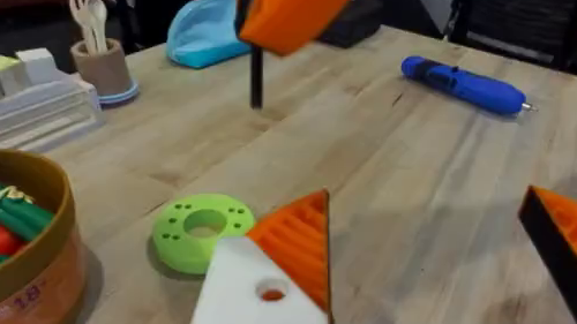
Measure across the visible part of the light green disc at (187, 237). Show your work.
Real size ≈ 8.5 cm
Endpoints: (163, 261), (229, 197)
Size in pixels = √((229 − 163)² + (261 − 197)²) = 92 px
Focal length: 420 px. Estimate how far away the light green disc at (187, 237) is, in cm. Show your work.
Distance = focal length × real size / size in pixels = 420 × 8.5 / 92 = 38.8 cm
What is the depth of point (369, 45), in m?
0.842
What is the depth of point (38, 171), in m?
0.302
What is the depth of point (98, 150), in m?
0.475
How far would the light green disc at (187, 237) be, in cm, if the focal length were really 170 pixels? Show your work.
Distance = focal length × real size / size in pixels = 170 × 8.5 / 92 = 15.7 cm
